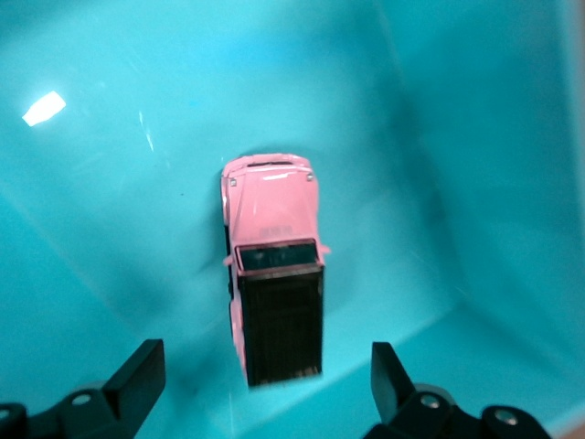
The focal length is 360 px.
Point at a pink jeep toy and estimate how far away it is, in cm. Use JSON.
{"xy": [275, 262], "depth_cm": 18.1}
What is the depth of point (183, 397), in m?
0.240
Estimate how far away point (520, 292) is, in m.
0.207
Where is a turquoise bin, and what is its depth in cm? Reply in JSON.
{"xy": [433, 112], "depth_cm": 20.0}
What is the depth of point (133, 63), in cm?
17.3
